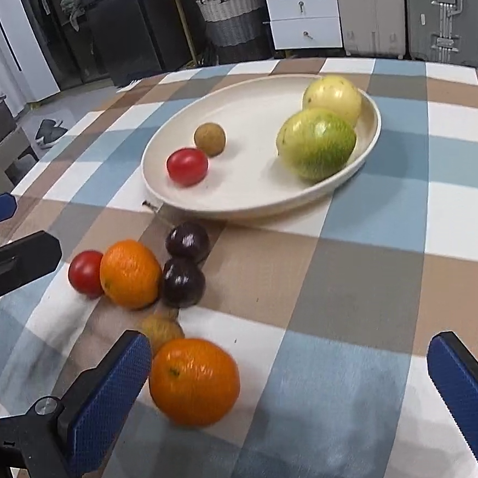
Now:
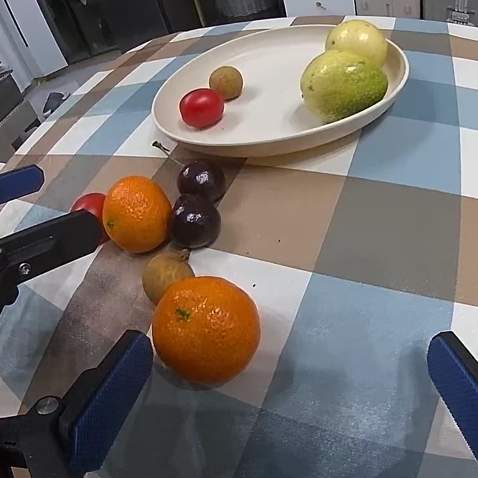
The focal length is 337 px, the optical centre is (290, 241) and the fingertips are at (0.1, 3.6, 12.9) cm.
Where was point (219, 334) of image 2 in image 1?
[205, 388]
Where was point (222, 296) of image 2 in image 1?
[207, 356]
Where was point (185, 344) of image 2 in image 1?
[177, 396]
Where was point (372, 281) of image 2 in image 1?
[339, 337]
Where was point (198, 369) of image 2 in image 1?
[188, 416]
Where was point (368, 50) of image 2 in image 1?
[342, 107]
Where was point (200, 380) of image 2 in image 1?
[190, 424]
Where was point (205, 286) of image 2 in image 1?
[192, 347]
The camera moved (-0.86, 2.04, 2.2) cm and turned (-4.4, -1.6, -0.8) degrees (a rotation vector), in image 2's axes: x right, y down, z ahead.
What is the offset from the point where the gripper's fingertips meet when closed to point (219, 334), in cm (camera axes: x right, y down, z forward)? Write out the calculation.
In image 1: (205, 388)
Lens distortion: too large to triangulate
Depth ≈ 12.3 cm
Right of the camera ≈ -2.7 cm
Down from the camera ≈ 3.6 cm
Offset = (right, down, depth) − fingertips = (-2.7, 3.6, 12.3) − (0.1, 3.6, 12.9) = (-2.8, 0.0, -0.6) cm
Between the fingers? maybe
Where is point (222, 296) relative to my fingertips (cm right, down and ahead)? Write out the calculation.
In image 1: (207, 356)
Lens distortion: too large to triangulate
Depth ≈ 13.1 cm
Right of the camera = (x − centre x) × depth / focal length = (222 − 290) × 13.1 / 337 = -2.6 cm
Down from the camera = (y − centre y) × depth / focal length = (296 − 241) × 13.1 / 337 = 2.1 cm
Offset = (right, down, depth) − fingertips = (-2.6, 2.1, 13.1) − (0.1, 3.6, 12.9) = (-2.7, -1.5, 0.2) cm
Between the fingers? maybe
